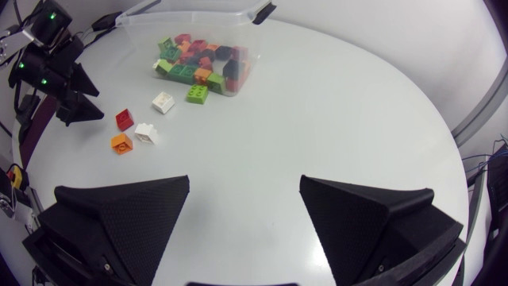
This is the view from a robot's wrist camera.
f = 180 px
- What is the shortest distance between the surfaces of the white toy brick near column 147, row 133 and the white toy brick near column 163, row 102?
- ~0.040 m
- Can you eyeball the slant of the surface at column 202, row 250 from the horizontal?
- ~0 deg
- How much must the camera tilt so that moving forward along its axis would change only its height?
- ~29 deg
